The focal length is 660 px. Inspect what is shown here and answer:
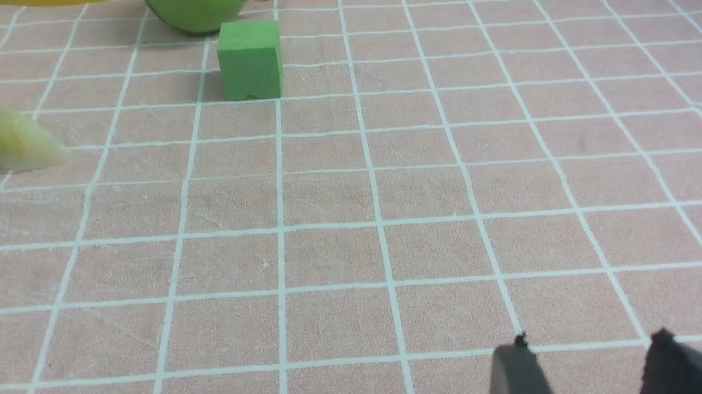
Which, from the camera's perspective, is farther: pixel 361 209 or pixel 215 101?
pixel 215 101

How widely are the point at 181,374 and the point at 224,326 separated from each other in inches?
1.08

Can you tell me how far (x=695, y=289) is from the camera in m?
0.287

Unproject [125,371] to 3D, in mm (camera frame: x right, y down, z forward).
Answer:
(-88, 69, 256)

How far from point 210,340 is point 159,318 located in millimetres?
26

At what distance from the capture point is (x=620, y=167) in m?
0.351

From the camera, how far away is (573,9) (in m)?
0.490

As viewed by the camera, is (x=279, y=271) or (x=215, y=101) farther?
(x=215, y=101)

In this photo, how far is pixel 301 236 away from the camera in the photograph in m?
0.314

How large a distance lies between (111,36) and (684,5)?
0.407 metres

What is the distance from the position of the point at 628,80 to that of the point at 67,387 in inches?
13.90

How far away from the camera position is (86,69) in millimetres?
436

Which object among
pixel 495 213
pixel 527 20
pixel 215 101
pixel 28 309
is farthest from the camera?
pixel 527 20

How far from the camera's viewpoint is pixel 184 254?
0.305m

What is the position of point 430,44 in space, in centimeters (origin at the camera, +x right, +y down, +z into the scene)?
(5.3, -10.2, 45.6)

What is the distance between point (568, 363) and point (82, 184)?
25.2 centimetres

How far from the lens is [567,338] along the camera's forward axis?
0.268 m

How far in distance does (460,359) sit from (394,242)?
0.070 m

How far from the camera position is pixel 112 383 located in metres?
0.252

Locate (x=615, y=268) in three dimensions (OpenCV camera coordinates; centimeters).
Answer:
(11.6, 3.2, 29.6)

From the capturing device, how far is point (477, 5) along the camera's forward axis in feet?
1.636

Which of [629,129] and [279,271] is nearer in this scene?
[279,271]

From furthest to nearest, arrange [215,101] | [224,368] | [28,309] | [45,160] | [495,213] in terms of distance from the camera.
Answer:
1. [215,101]
2. [45,160]
3. [495,213]
4. [28,309]
5. [224,368]
